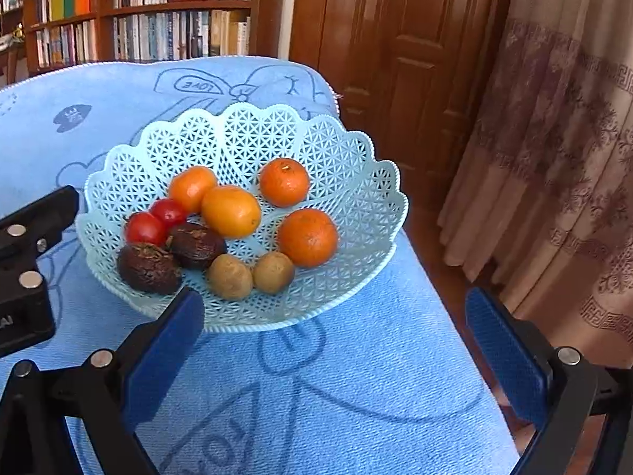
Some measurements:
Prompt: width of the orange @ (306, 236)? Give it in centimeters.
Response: 3.7 cm.

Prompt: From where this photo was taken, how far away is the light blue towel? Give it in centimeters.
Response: 12.7 cm.

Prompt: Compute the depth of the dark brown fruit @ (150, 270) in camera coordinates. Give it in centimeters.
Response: 14.7 cm.

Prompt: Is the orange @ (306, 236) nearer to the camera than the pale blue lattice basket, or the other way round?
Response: The orange.

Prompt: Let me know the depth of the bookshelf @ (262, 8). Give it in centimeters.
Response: 99.4 cm.

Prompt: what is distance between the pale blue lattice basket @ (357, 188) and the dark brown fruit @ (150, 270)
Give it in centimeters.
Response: 15.5 cm.

